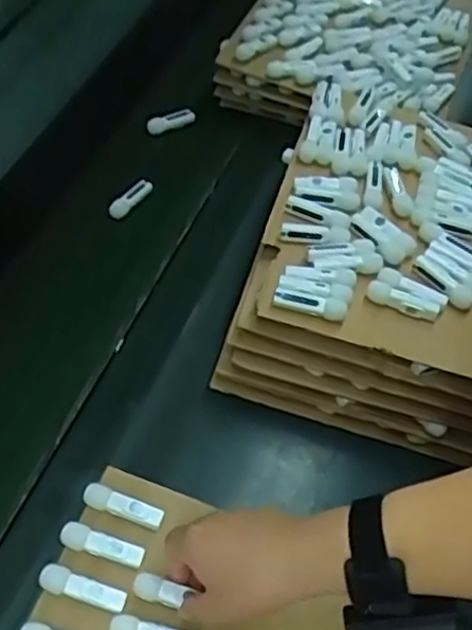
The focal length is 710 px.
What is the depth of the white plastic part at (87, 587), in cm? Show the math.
Opposite edges: (40, 573), (125, 604)
Real span ≈ 6.7 cm
Span in pixels = sqrt((125 - 40)^2 + (604 - 573)^2) = 90 px
Distance = focal length * real span / span in pixels = 710 * 6.7 / 90 = 52.9 cm
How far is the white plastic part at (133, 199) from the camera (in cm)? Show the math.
Opposite edges: (110, 217), (149, 181)
Real span ≈ 6.3 cm
Span in pixels = sqrt((149 - 110)^2 + (217 - 181)^2) = 53 px
Distance = focal length * real span / span in pixels = 710 * 6.3 / 53 = 84.4 cm
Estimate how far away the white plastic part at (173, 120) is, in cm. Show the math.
Opposite edges: (146, 130), (195, 113)
Real span ≈ 6.8 cm
Span in pixels = sqrt((195 - 146)^2 + (130 - 113)^2) = 52 px
Distance = focal length * real span / span in pixels = 710 * 6.8 / 52 = 92.8 cm
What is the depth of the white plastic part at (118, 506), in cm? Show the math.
Opposite edges: (84, 491), (161, 523)
Real span ≈ 6.7 cm
Span in pixels = sqrt((161 - 84)^2 + (523 - 491)^2) = 83 px
Distance = focal length * real span / span in pixels = 710 * 6.7 / 83 = 57.3 cm
